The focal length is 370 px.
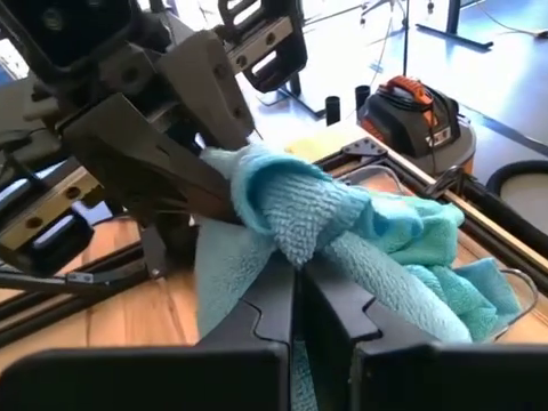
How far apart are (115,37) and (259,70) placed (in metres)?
0.08

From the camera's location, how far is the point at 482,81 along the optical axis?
2.50m

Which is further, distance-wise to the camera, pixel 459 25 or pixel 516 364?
pixel 459 25

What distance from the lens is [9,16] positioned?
0.13 metres

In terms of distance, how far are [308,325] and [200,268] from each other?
0.180ft

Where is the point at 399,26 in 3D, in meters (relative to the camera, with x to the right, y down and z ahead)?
(1.132, -1.620, 3.358)

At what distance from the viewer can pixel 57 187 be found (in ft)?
0.51

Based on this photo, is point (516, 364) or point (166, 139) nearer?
point (516, 364)

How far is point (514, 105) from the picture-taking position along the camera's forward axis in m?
2.23

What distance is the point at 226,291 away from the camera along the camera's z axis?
11.6 cm

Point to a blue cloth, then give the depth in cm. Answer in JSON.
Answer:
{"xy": [293, 206], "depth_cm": 10.1}

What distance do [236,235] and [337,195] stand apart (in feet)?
0.13

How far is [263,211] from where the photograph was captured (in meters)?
0.11

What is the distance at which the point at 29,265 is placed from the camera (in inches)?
6.50

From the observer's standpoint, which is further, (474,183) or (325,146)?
(325,146)

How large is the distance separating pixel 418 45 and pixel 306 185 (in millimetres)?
3550

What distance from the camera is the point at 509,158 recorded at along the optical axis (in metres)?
1.90

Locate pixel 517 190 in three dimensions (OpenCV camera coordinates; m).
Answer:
(1.124, -0.071, 1.717)
